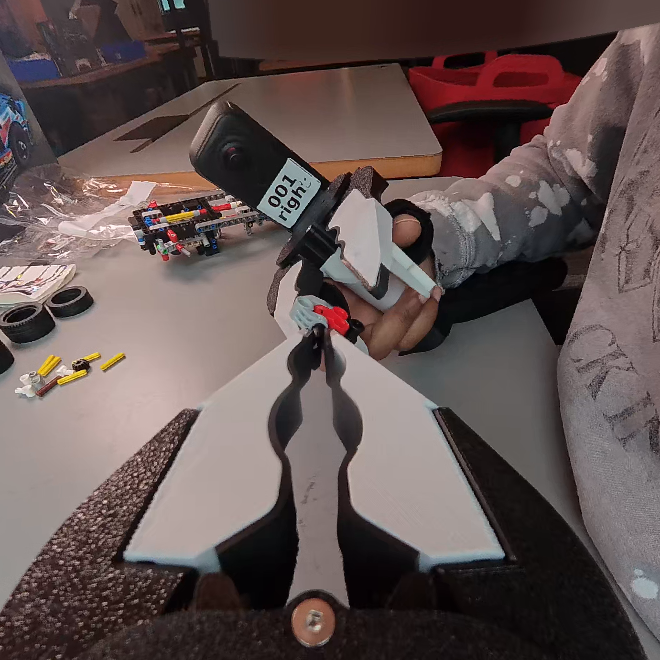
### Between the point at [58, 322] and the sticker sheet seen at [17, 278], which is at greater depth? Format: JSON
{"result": "sticker sheet seen at [17, 278]"}

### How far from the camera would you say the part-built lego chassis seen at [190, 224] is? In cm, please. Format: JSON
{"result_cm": 47.0}

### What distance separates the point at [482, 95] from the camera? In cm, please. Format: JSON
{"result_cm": 91.2}

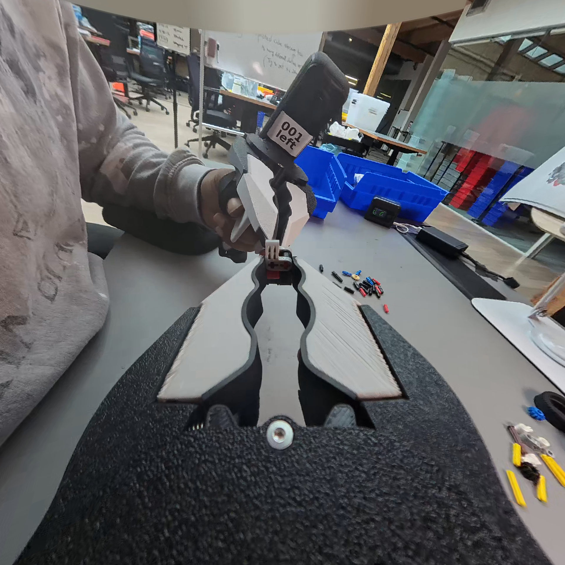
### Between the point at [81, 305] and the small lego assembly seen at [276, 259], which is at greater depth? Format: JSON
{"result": "point at [81, 305]"}

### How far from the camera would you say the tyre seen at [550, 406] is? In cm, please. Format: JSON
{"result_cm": 25.8}

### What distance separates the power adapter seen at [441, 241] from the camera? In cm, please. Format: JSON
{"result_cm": 57.3}

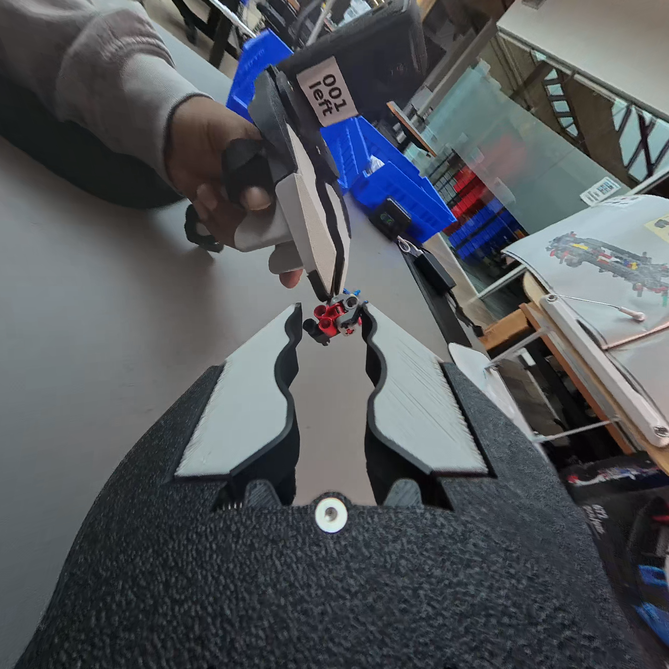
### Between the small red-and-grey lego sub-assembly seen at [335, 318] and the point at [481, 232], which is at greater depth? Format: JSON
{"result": "point at [481, 232]"}

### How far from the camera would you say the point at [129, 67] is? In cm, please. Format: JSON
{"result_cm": 19.0}

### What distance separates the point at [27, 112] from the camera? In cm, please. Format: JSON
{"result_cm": 20.4}

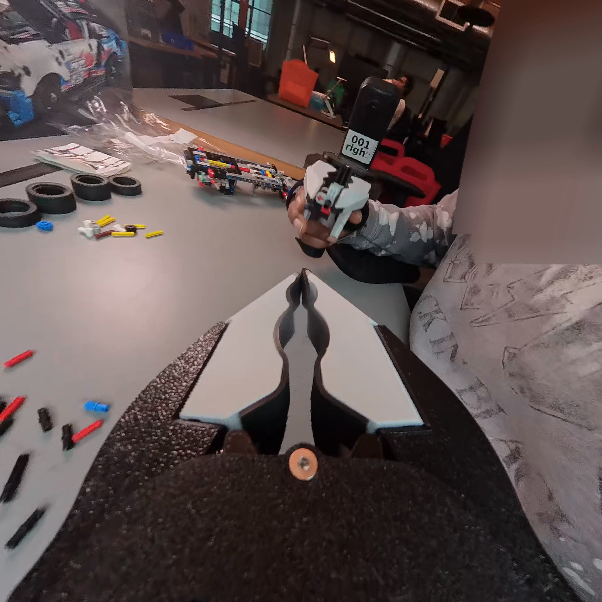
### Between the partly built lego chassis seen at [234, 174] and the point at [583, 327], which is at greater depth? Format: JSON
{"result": "partly built lego chassis seen at [234, 174]"}

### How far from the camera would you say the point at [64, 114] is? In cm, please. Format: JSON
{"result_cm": 46.5}

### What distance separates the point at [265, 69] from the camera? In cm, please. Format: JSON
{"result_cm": 426.3}

